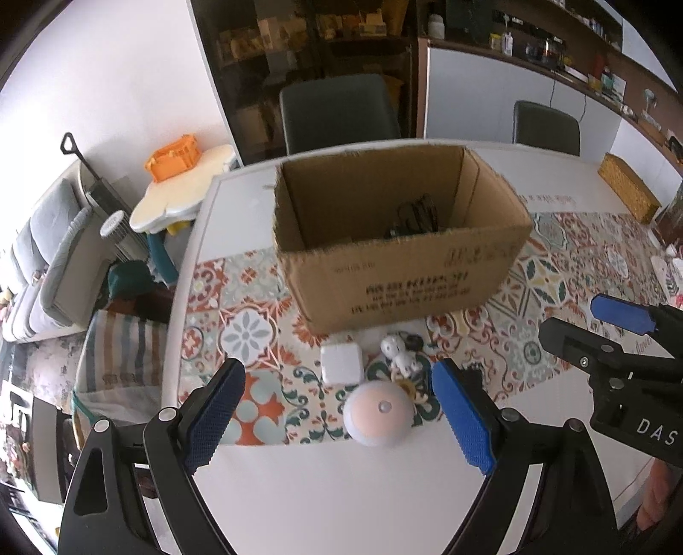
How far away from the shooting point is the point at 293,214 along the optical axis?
0.301m

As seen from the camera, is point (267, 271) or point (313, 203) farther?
point (267, 271)

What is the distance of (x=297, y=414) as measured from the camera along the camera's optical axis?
0.267 metres

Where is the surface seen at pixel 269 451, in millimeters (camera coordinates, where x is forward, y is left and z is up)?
(245, 77, -179)

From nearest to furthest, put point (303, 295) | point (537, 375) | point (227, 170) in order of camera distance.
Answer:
point (303, 295) → point (537, 375) → point (227, 170)

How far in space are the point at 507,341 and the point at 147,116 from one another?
182.7 centimetres

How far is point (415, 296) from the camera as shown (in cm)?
25.6

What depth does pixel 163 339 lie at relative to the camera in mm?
403

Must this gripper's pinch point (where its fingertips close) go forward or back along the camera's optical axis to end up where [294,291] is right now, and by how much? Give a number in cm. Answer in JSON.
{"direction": "forward", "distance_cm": 9.5}

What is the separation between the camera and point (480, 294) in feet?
0.911

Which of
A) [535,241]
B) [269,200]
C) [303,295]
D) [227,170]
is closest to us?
[303,295]

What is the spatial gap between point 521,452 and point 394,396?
0.649 feet

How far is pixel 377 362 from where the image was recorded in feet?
0.956

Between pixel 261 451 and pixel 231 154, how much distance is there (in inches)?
52.48

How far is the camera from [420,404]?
0.258 meters

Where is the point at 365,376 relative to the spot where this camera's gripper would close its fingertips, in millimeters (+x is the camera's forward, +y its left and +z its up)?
(153, -30, -63)

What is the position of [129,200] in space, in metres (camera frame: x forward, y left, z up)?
(1.359, 1.507, 0.650)

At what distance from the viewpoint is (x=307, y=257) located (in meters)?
0.187

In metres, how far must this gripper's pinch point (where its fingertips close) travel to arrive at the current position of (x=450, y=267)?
0.143

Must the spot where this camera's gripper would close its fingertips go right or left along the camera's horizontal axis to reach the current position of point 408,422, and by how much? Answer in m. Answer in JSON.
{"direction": "right", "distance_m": 0.067}

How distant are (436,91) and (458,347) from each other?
102.3cm

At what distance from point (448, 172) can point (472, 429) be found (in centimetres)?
31.2

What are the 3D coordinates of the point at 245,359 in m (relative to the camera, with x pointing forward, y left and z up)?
(0.308, 0.117, -0.087)

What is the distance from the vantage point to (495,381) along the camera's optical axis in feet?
0.847

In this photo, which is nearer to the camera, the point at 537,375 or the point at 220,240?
the point at 537,375

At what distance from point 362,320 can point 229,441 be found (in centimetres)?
21.3

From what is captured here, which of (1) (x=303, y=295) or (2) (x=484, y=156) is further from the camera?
(2) (x=484, y=156)
